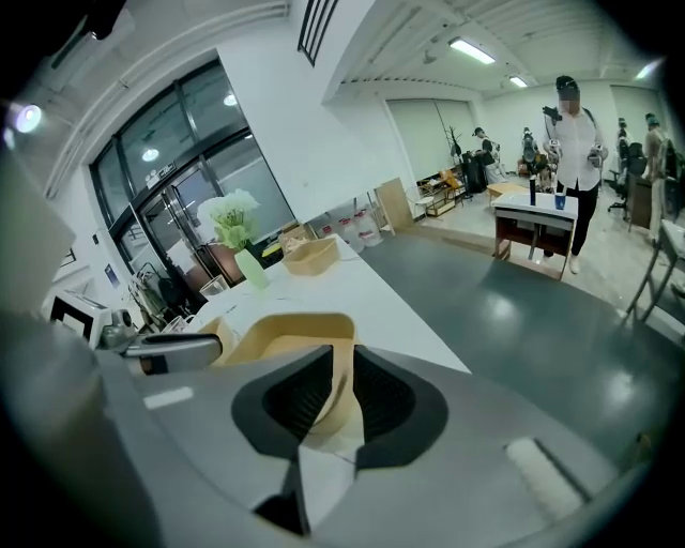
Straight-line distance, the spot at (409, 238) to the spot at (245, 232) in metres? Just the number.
2.10
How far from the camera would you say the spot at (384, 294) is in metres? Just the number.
0.23
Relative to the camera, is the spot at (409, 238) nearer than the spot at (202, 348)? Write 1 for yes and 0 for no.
0
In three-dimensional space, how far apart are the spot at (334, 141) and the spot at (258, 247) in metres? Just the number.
2.19
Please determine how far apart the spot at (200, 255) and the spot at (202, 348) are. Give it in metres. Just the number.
3.30
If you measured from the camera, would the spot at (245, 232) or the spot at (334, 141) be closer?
spot at (245, 232)
